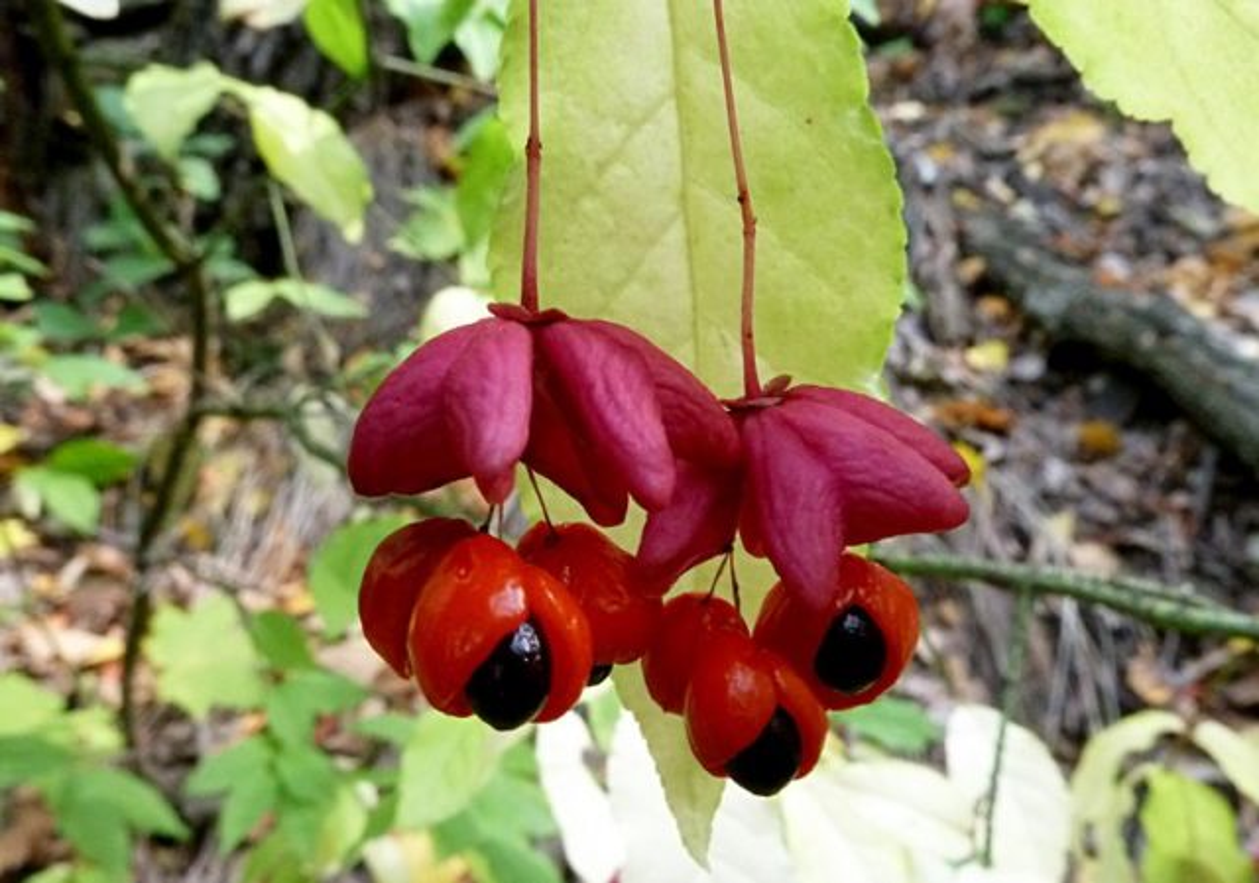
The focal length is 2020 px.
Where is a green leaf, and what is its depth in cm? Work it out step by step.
Pixel: (673, 764)
Opposite edges: (626, 665), (707, 862)
Apparent size = √((707 − 626)² + (862 − 665)²) = 213 px
Real size ≈ 1.2 cm
Distance = focal length × real size ÷ apparent size = 2020 × 1.2 ÷ 213 = 11.4 cm
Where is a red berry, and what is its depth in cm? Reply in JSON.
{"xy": [498, 638], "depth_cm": 9.4}
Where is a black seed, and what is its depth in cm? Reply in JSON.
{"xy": [512, 679], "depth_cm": 9.4}
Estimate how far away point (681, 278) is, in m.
0.118
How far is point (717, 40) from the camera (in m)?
0.115
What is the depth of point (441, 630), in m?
0.094
